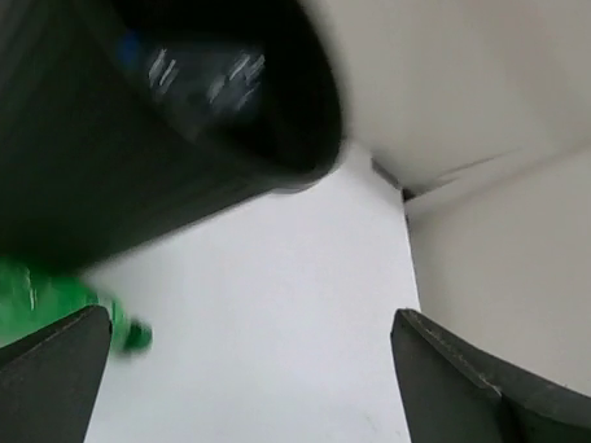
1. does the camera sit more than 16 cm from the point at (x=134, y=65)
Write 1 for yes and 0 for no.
1
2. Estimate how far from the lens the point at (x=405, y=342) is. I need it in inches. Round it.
Approximately 5 in.
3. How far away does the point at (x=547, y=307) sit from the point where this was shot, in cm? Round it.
Roughly 90 cm.
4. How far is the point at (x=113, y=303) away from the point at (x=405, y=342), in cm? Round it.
Around 33 cm, point to point.
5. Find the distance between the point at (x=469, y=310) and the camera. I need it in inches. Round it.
Depth: 39 in.
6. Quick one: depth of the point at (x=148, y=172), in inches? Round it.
11 in.
